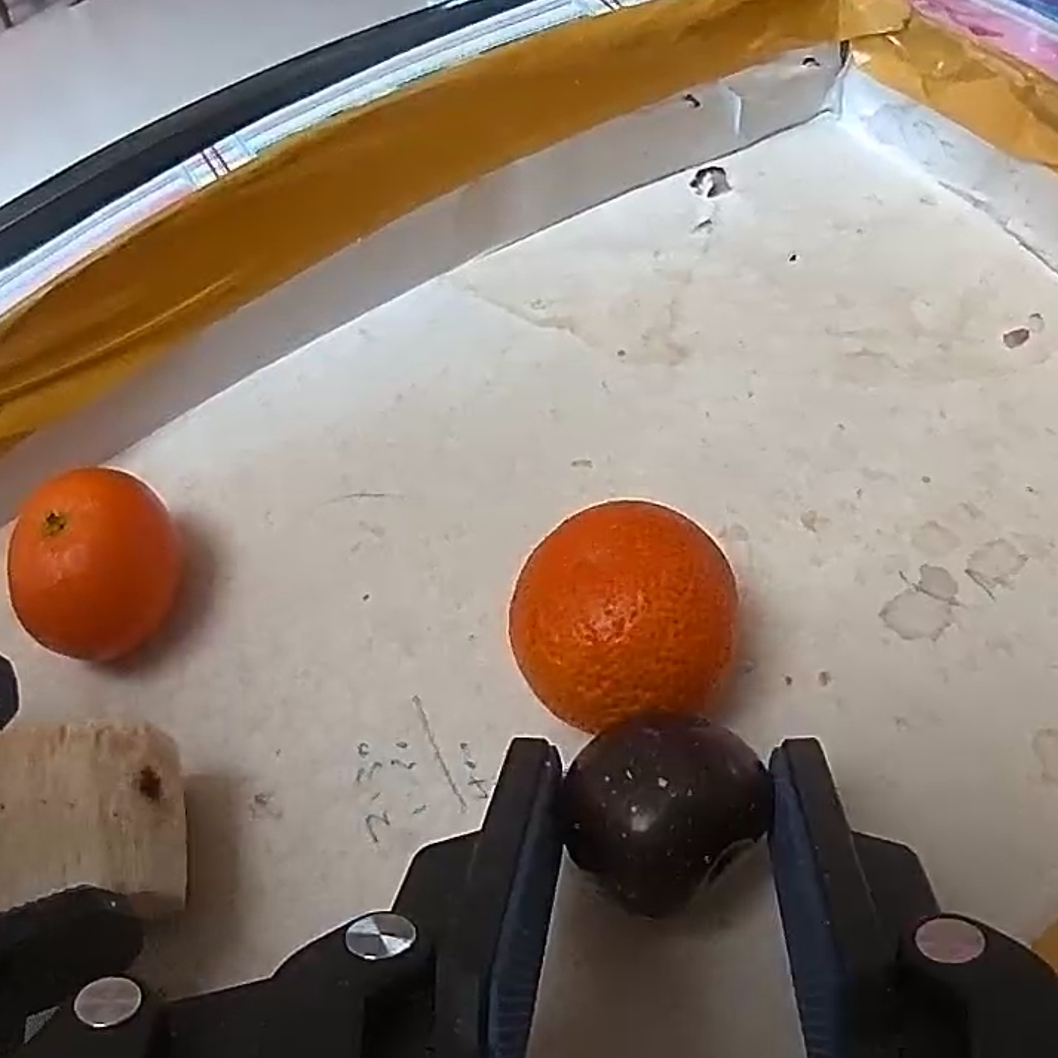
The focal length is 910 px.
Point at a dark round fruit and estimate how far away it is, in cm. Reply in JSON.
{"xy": [661, 812], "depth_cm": 10.8}
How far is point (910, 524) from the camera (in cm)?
16.5
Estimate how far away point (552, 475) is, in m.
0.17
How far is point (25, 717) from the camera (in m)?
0.14
